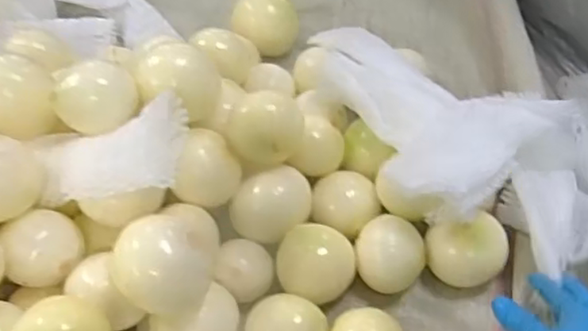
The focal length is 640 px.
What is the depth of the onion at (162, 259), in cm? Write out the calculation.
Opposite edges: (159, 213), (159, 316)
Physical size ≈ 8.5 cm
Apparent size = 316 - 213 = 103 px
Distance = focal length · physical size / apparent size = 640 · 8.5 / 103 = 52.8 cm
